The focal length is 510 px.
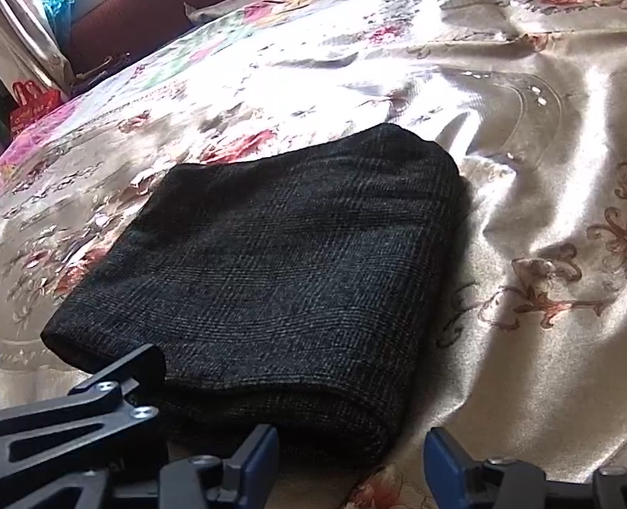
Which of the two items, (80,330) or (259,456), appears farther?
(80,330)

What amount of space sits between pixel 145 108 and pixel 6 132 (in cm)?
209.1

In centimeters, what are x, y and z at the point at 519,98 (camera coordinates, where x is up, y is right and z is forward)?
(13.4, 16.7, 38.7)

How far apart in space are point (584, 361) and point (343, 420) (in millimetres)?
110

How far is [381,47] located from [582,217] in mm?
446

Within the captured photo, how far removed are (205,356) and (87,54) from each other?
2.515 meters

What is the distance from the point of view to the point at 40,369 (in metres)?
0.377

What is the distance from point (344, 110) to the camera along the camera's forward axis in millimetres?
497

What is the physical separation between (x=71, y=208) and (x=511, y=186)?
1.863 feet

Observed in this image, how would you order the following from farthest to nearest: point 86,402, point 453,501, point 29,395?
point 29,395
point 86,402
point 453,501

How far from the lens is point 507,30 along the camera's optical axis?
548 millimetres

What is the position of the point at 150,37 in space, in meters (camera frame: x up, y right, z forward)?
(1.049, -0.782, 2.201)

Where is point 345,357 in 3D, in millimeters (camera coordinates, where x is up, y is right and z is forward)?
(-42, 13, 205)

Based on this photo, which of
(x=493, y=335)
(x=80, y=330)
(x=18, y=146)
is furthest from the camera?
(x=18, y=146)

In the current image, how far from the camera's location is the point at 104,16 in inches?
85.66

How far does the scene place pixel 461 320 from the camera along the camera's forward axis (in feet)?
0.800

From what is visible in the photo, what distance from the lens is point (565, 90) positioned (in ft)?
1.244

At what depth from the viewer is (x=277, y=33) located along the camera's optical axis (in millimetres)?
884

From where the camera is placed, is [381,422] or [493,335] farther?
[493,335]

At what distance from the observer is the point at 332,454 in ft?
0.663

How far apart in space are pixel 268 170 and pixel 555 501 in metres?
0.317

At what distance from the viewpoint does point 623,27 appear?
42.1 cm

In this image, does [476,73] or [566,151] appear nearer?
[566,151]
